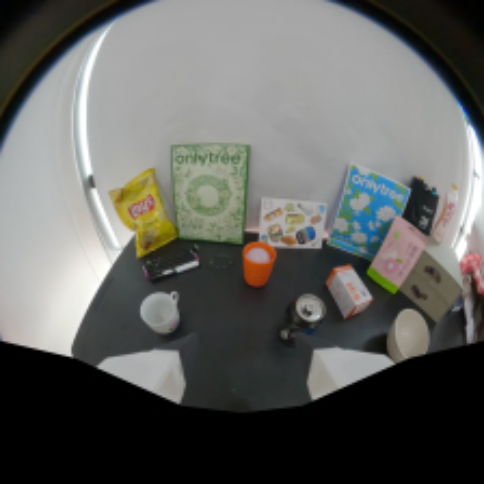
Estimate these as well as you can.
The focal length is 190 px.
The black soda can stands 111 mm high.
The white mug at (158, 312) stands 69 mm high.
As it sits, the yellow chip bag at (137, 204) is 204 mm tall.
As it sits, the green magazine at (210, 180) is 280 mm tall.
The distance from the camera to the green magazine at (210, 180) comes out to 475 mm.
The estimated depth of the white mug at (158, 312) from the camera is 354 mm.
